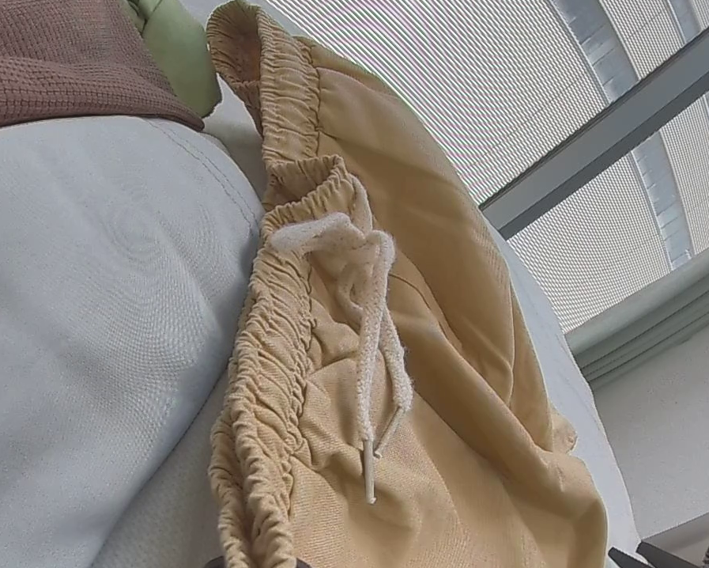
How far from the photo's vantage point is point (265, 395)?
0.10 metres

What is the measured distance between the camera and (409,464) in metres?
0.15

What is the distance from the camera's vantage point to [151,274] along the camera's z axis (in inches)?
3.78

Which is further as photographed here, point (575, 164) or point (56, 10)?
point (575, 164)

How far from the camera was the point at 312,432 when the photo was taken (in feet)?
0.37

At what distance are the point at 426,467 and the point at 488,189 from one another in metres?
1.47

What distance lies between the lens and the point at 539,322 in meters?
0.93

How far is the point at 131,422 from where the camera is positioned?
8.1 cm

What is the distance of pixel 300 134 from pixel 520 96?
1.34 meters

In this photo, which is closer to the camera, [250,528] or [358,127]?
[250,528]

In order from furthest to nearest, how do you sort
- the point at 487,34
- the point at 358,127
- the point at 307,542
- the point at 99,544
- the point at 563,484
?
the point at 487,34, the point at 563,484, the point at 358,127, the point at 307,542, the point at 99,544

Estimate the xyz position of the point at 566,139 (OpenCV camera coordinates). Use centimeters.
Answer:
(74.9, -50.7, 139.3)

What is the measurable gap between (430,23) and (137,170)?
4.077 feet

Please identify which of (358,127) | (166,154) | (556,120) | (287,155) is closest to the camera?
(166,154)

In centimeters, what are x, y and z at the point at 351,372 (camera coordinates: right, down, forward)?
(-0.1, 2.9, 13.5)

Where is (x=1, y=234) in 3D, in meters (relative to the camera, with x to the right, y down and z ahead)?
(-0.064, -0.012, 0.058)

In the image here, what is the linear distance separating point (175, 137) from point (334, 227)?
0.07 m

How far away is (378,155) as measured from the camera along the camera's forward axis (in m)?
0.20

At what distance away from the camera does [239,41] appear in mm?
200

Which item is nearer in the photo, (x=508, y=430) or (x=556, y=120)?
(x=508, y=430)

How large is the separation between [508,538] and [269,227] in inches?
8.42

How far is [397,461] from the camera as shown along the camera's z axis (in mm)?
142

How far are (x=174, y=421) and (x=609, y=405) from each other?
7.195 ft
